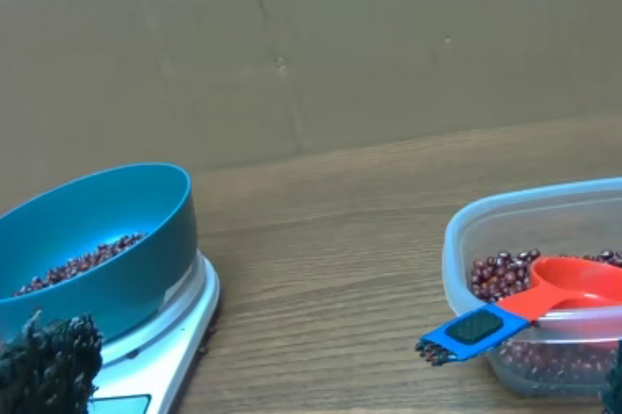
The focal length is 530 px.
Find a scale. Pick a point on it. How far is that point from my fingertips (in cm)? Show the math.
Where the fingertips would meet: pixel (359, 348), depth ≈ 9.5 cm
Scale: pixel (153, 357), depth ≈ 34.8 cm
Forward = object depth - fingertip depth = 34.8 - 9.5 = 25.3 cm
Right of the fingertips ≈ -13.6 cm
Down from the fingertips ≈ 10.0 cm
Distance = √(forward² + right² + down²) = √(25.3² + (-13.6)² + 10.0²) = 30.4 cm
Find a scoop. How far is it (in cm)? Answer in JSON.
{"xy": [578, 283], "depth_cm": 28.2}
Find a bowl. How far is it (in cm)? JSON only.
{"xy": [130, 198], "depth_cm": 44.5}
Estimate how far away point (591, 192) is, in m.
0.332
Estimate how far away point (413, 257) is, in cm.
42.8
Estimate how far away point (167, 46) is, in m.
0.623
